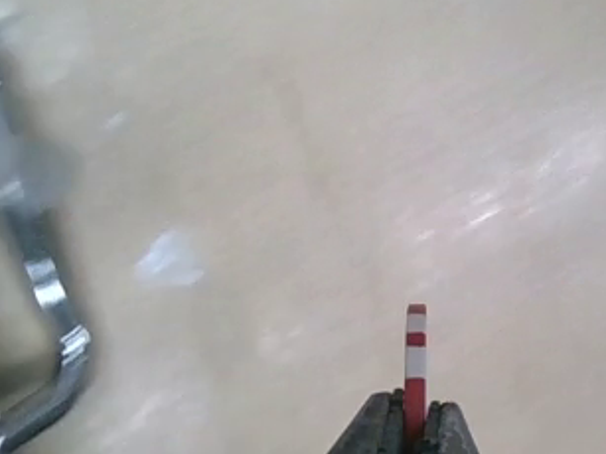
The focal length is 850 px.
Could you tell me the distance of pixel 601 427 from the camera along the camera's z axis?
0.924 feet

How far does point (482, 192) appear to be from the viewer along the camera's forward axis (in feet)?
0.838

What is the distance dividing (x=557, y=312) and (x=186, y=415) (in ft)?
0.399

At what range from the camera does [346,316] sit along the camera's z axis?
26.3 cm

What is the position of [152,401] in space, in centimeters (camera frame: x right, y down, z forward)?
(-4.3, 5.3, 26.5)

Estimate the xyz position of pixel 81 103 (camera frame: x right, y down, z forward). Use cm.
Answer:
(-5.6, -3.2, 24.0)

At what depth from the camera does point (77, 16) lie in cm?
23.5

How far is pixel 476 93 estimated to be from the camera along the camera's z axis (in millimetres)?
247

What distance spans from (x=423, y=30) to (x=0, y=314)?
0.465ft

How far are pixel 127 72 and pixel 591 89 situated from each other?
0.436 ft

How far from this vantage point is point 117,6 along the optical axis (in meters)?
0.235

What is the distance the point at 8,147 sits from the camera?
0.753ft

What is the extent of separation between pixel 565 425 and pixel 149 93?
171 mm

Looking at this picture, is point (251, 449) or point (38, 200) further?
point (251, 449)

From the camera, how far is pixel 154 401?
265 mm

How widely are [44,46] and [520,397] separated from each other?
176 millimetres

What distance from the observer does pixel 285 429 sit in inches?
10.65

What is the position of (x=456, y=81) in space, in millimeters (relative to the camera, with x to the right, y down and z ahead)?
(45, -42, 246)

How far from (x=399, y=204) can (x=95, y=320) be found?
9.4cm
